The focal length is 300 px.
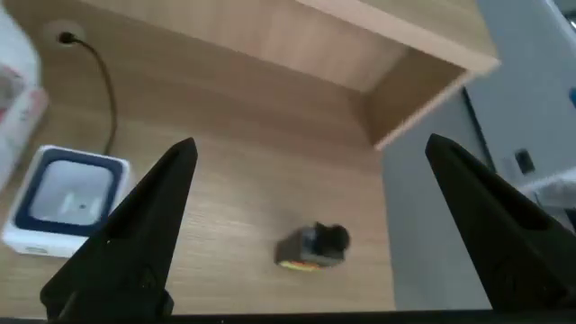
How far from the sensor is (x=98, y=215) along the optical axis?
341mm

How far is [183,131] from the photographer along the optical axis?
450 millimetres
